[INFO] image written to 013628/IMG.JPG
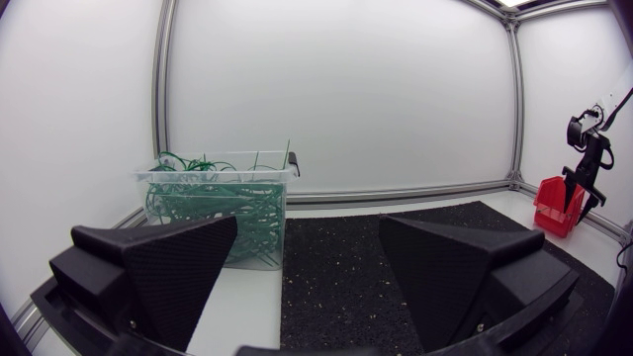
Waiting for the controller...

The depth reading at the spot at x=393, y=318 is 21.4 centimeters.
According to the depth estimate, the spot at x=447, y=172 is 67.3 centimeters from the camera.
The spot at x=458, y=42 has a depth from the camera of 58.3 centimeters.
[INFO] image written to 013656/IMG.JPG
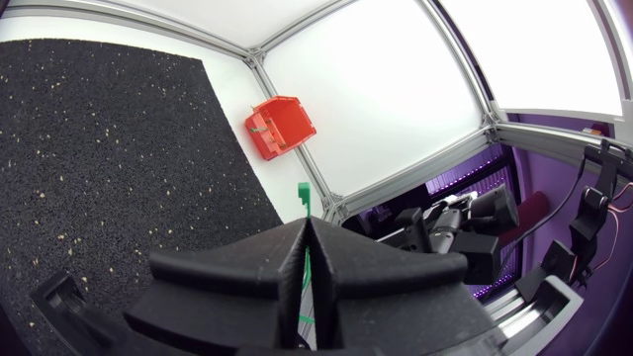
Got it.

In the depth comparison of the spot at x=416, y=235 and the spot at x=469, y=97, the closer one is the spot at x=416, y=235.
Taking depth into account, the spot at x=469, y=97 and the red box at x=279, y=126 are 75.0 centimeters apart.
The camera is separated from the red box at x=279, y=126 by 77.9 centimeters.
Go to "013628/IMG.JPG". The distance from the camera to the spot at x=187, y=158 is 43.0 centimeters.
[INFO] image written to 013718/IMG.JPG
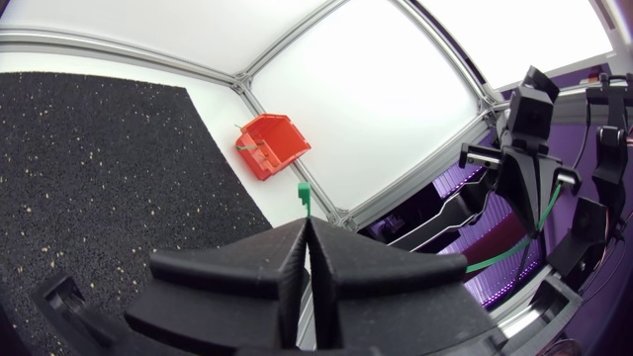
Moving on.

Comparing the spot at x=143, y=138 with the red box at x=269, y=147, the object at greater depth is the red box at x=269, y=147.
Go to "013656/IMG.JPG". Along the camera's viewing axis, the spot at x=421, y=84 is 73.5 centimeters out.
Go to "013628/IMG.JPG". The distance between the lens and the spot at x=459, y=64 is 59.9 centimeters.
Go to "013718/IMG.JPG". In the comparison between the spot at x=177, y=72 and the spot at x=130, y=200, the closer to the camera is the spot at x=130, y=200.
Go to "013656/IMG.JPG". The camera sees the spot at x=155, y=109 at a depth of 31.9 centimeters.
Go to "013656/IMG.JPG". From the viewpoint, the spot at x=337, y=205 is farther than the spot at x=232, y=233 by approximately 48.9 centimeters.
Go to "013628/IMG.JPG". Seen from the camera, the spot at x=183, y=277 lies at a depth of 6.4 centimeters.
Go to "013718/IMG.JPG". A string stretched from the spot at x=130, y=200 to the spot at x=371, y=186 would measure 76.0 centimeters.
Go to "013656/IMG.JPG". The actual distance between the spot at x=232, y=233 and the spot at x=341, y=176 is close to 58.9 centimeters.
